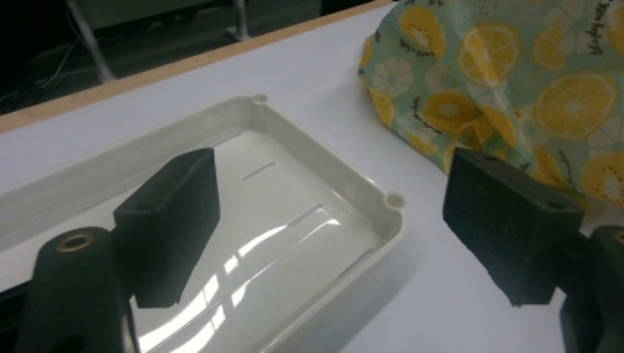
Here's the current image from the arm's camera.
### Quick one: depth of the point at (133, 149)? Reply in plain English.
Roughly 26.6 centimetres.

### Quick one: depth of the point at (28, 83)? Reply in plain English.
Roughly 146.8 centimetres.

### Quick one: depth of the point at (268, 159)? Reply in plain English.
Roughly 30.4 centimetres.

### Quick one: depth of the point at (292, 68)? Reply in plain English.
Roughly 42.5 centimetres.

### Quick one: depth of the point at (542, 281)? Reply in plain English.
Roughly 7.2 centimetres.

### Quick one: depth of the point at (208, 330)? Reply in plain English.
Roughly 20.0 centimetres.

